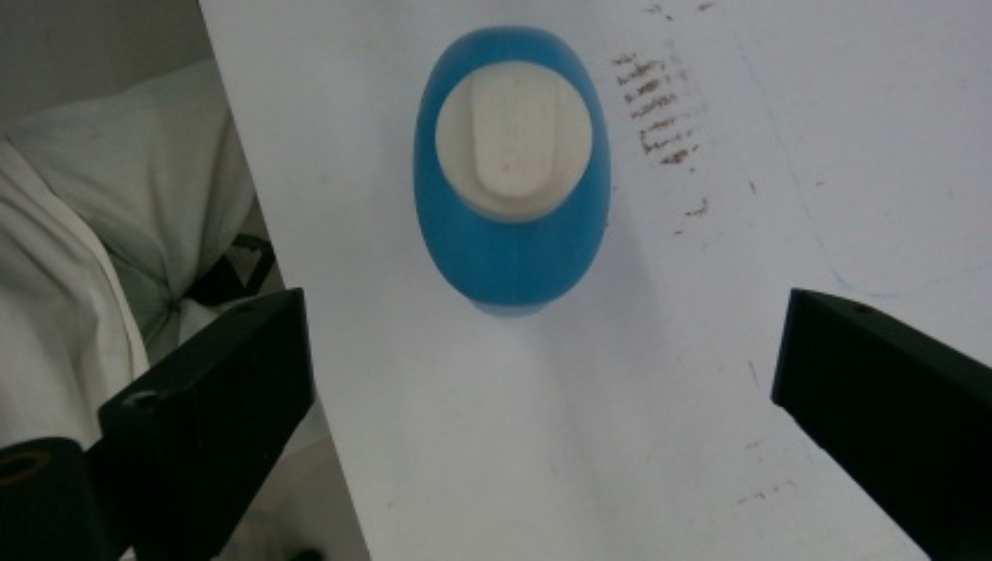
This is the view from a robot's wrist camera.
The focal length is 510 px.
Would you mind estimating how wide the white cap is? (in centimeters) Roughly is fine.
3
